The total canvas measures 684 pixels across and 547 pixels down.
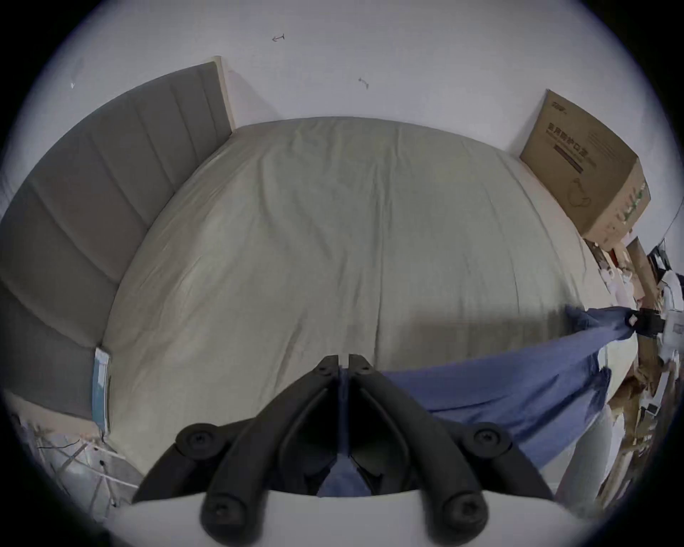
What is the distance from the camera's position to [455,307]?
262mm

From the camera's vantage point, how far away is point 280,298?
26.4cm

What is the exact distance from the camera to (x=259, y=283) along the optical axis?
27.4cm

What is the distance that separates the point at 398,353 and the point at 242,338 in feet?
0.651

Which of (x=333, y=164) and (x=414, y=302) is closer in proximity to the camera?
(x=414, y=302)

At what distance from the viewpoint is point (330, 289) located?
0.896 feet

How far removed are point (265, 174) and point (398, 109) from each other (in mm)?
667

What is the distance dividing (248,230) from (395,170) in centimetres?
36.2

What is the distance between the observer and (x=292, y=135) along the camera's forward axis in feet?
1.827

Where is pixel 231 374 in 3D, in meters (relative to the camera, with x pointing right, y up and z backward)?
(-0.138, -0.125, -0.207)

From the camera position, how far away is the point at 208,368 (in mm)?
208

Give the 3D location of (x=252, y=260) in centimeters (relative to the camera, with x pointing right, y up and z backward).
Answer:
(-14.0, 2.2, -29.5)

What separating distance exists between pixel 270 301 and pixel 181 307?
0.155m

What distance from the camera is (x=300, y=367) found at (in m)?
0.218

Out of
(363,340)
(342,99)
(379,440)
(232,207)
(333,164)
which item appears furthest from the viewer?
(342,99)

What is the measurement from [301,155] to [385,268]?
39.3cm

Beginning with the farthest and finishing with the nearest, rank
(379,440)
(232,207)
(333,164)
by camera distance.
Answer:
(333,164) > (232,207) > (379,440)

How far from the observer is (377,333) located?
0.243 m

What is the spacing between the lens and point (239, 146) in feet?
1.750

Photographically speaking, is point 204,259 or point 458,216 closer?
point 204,259

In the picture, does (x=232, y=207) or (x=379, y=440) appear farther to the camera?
(x=232, y=207)

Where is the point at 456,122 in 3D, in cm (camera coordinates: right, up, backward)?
(52.4, 69.8, -65.7)

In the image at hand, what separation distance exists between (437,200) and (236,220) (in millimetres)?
410
